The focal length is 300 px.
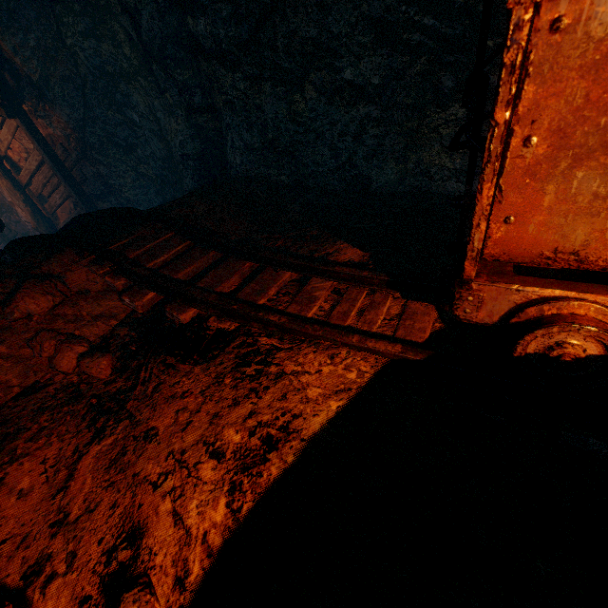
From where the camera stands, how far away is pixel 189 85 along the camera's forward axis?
4176mm

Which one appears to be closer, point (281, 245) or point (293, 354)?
point (293, 354)

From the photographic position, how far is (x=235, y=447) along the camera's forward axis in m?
1.34

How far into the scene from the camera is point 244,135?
409cm

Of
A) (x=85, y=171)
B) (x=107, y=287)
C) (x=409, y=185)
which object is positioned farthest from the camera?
(x=85, y=171)

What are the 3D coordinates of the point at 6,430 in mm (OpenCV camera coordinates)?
(-1664, 708, 1698)

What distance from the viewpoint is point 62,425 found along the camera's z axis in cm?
170

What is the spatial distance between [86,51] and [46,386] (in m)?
5.60

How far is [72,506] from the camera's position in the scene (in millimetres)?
1295

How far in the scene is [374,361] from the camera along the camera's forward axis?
169 centimetres

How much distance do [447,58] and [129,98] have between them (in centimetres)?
485

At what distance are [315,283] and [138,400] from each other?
143 centimetres

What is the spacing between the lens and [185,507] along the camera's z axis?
118 centimetres

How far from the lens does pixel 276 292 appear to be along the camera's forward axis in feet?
7.96

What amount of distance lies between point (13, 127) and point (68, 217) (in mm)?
1942

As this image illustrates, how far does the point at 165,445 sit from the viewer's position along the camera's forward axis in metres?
1.39

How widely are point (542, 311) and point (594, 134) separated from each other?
71 cm

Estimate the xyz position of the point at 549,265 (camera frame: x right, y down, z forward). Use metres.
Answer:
(0.81, -0.13, 1.01)

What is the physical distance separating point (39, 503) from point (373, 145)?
436cm

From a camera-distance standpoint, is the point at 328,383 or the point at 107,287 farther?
the point at 107,287

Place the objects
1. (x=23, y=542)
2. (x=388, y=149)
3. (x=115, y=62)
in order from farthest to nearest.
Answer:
(x=115, y=62) > (x=388, y=149) > (x=23, y=542)

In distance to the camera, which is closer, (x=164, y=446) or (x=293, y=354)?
(x=164, y=446)

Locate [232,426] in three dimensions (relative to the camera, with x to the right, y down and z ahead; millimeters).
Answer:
(-331, 564, 1404)
